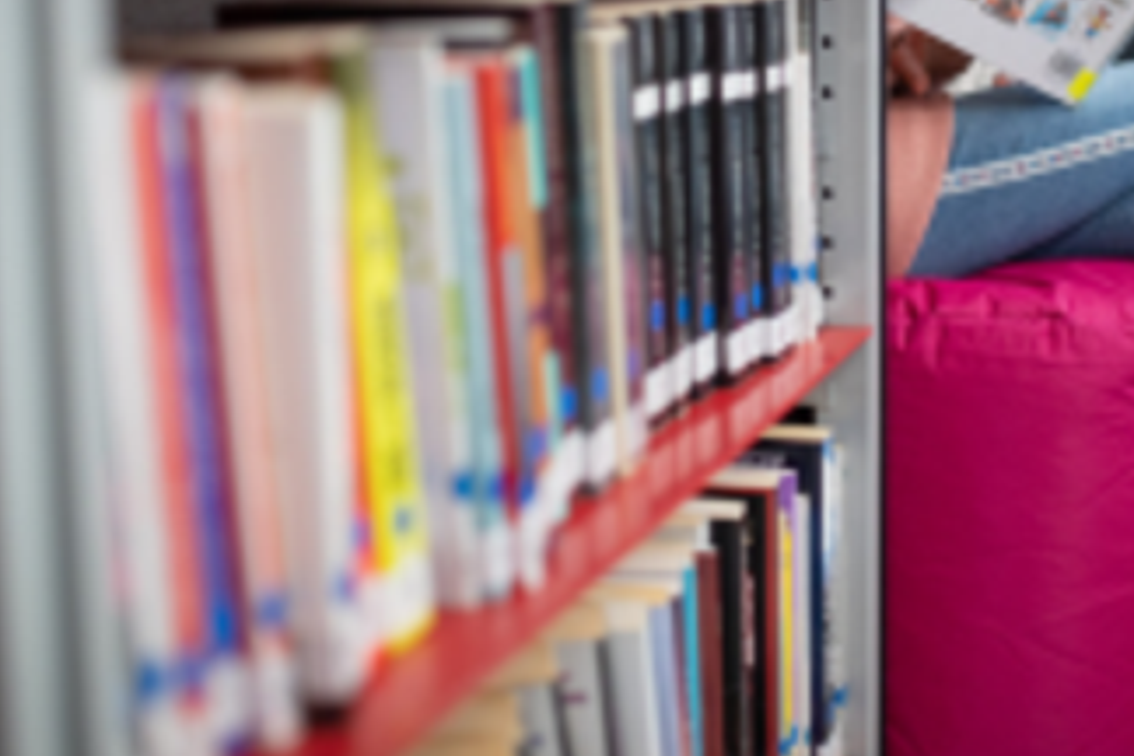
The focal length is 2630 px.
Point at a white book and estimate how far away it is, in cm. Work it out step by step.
Pixel: (309, 372)
Edge pixels: (288, 85), (337, 701)
Size in the image = sqrt((337 - 288)^2 + (701 - 85)^2) = 618 px
Physical size ≈ 21.5 cm
Distance = focal length * physical size / size in the image = 2630 * 21.5 / 618 = 91.5 cm
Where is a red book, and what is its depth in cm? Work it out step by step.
Pixel: (166, 386)
Edge pixels: (145, 85), (194, 666)
Size in the image = sqrt((194 - 145)^2 + (666 - 85)^2) = 583 px
Physical size ≈ 19.4 cm
Distance = focal length * physical size / size in the image = 2630 * 19.4 / 583 = 87.5 cm
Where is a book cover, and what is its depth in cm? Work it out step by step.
Pixel: (477, 330)
Edge pixels: (449, 64), (498, 596)
Size in the image = sqrt((498 - 449)^2 + (596 - 64)^2) = 534 px
Physical size ≈ 21.3 cm
Distance = focal length * physical size / size in the image = 2630 * 21.3 / 534 = 104.9 cm
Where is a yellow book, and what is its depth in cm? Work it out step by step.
Pixel: (386, 379)
Edge pixels: (351, 57), (407, 645)
Size in the image = sqrt((407 - 351)^2 + (645 - 57)^2) = 591 px
Physical size ≈ 22.2 cm
Distance = focal length * physical size / size in the image = 2630 * 22.2 / 591 = 98.8 cm
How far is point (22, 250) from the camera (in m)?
0.795
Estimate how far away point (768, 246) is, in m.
1.408
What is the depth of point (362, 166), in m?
0.974
